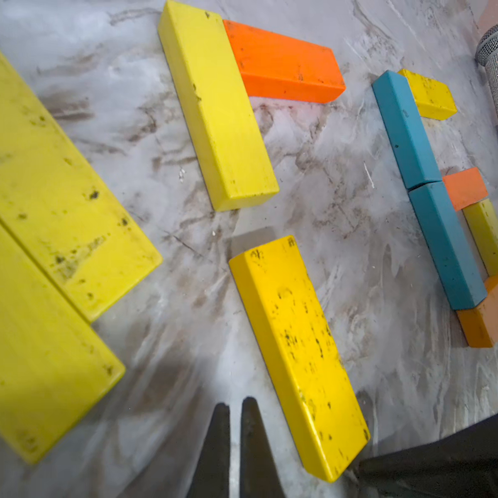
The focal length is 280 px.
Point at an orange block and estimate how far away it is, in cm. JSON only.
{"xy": [285, 64], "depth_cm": 15.4}
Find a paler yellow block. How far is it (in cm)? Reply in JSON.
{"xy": [216, 103], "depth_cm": 12.0}
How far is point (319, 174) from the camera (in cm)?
16.8
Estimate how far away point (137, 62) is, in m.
0.123
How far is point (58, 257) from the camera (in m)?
0.081
